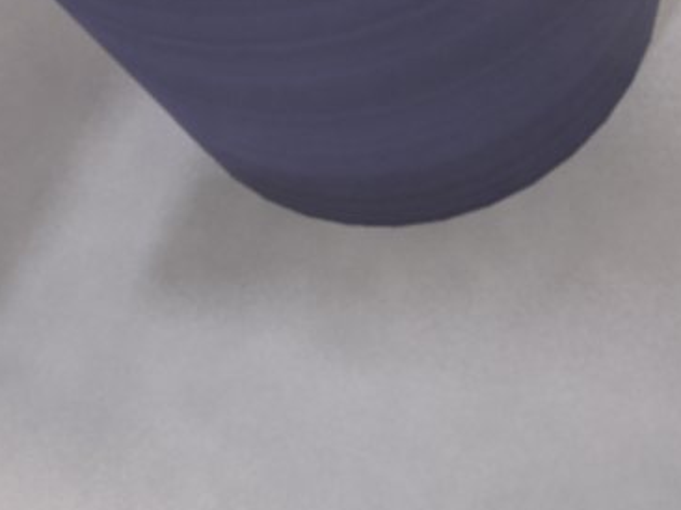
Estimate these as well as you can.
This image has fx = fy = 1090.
Prompt: How far does pixel column 453, row 99 sit from pixel column 106, row 15? (Unit: centimeters)
Response: 3.6 centimetres

Prompt: Which one's nearer, pixel column 453, row 99 or pixel column 652, row 326?
Response: Pixel column 453, row 99

Prompt: For the log: distance between pixel column 652, row 326 and pixel column 265, row 267? (Unit: centimeters)
Response: 5.1 centimetres

Prompt: What's the camera's distance to pixel column 28, row 220? (Unit: centimeters)
Response: 16.0 centimetres

